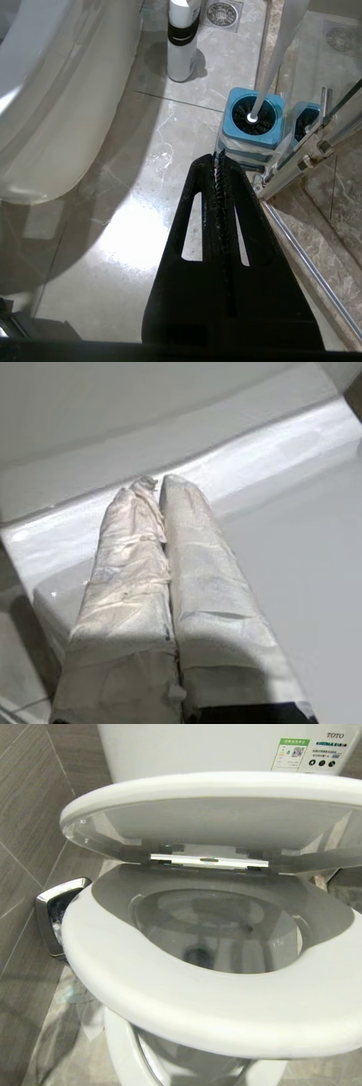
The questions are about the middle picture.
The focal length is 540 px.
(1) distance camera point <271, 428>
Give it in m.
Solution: 0.576
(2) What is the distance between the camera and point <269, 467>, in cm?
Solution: 56.1
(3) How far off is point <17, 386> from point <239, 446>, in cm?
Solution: 29.1
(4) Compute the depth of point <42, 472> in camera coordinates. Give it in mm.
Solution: 440
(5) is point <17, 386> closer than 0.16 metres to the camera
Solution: No.
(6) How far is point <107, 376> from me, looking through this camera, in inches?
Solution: 14.1
